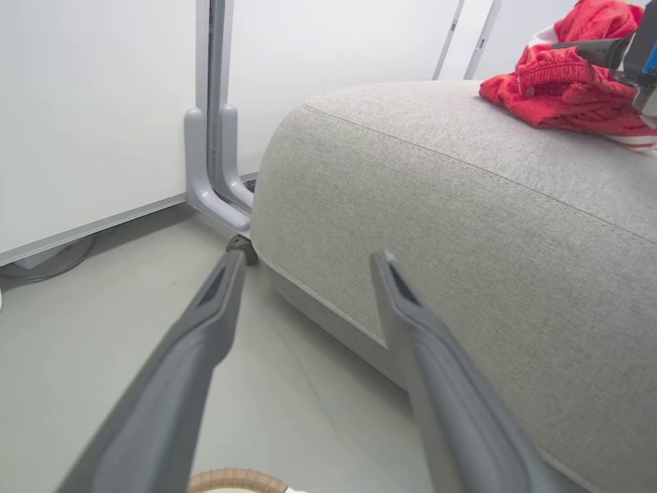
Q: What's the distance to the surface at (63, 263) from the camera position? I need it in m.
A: about 0.533 m
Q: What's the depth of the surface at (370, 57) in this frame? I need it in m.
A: about 0.946 m
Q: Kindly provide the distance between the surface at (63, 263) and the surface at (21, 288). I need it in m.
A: about 0.068 m
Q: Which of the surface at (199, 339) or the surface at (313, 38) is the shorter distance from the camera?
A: the surface at (199, 339)
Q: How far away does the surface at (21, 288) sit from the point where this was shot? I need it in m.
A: about 0.484 m
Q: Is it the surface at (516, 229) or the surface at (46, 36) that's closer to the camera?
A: the surface at (516, 229)
